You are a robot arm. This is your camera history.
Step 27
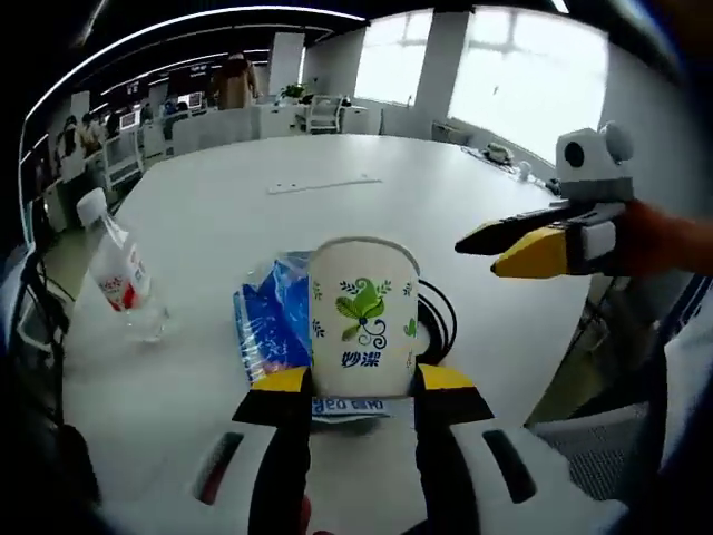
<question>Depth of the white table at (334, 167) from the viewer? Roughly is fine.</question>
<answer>That's 63 cm.</answer>
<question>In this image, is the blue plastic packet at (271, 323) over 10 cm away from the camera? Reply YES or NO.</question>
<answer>YES</answer>
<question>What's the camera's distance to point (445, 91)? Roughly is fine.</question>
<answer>Roughly 224 cm.</answer>
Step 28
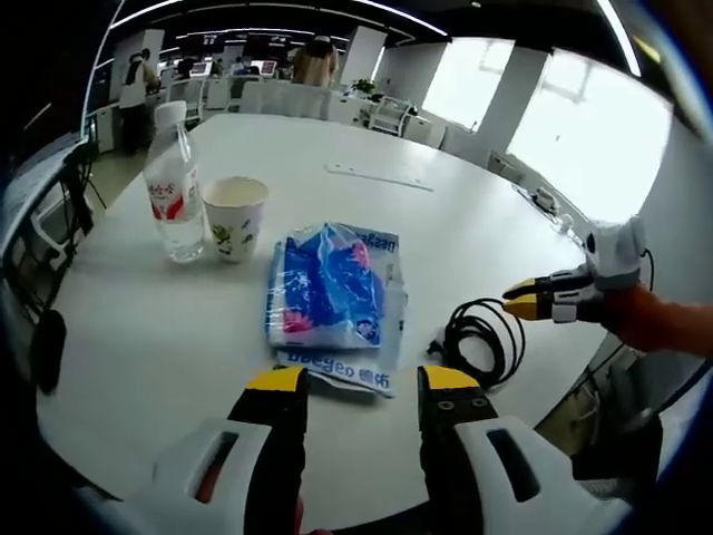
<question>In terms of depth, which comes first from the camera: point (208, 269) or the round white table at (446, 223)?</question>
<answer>Point (208, 269).</answer>
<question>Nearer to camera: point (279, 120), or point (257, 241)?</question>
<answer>point (257, 241)</answer>
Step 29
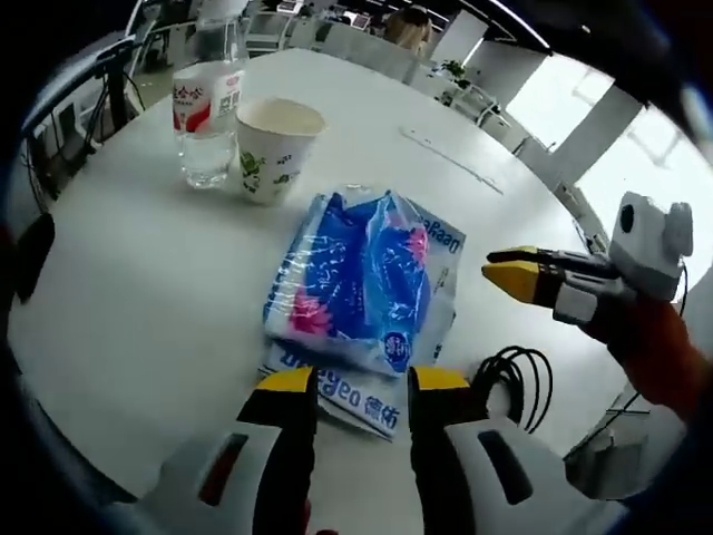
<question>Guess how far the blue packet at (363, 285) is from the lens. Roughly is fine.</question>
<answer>14 cm from the camera.</answer>
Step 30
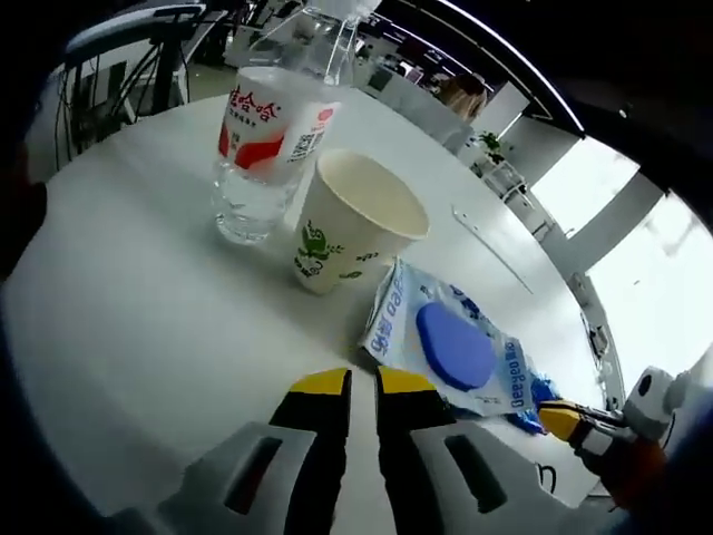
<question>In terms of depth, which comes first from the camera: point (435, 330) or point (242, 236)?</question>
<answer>Pretty sure it's point (242, 236).</answer>
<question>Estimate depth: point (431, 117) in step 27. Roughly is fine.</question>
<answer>254 cm.</answer>
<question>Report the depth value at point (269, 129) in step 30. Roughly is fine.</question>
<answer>It's roughly 9 cm from the lens.</answer>
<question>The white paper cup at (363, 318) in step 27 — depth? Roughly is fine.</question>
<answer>Somewhere near 10 cm.</answer>
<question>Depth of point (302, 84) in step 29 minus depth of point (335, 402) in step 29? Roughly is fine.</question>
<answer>It's 26 cm deeper.</answer>
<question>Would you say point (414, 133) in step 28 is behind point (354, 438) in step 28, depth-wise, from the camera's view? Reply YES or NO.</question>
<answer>YES</answer>
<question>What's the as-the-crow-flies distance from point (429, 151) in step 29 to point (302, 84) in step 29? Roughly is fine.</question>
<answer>Estimated: 31 cm.</answer>
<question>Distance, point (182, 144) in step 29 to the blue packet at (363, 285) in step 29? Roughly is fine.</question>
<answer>Roughly 19 cm in a straight line.</answer>
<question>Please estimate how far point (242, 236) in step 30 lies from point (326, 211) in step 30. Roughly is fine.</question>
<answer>8 cm</answer>
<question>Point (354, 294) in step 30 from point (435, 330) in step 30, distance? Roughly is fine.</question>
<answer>roughly 8 cm</answer>
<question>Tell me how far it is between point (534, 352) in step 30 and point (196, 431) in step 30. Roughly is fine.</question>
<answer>Estimated: 44 cm.</answer>
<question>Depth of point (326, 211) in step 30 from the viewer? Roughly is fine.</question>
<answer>Point (326, 211) in step 30 sits about 11 cm away.</answer>
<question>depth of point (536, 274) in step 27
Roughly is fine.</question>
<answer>The camera is 10 cm from point (536, 274) in step 27.</answer>
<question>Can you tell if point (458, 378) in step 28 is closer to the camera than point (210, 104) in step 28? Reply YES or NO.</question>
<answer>YES</answer>
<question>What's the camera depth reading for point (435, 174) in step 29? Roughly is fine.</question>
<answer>About 35 cm.</answer>
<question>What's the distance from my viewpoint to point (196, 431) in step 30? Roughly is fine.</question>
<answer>Roughly 7 cm.</answer>
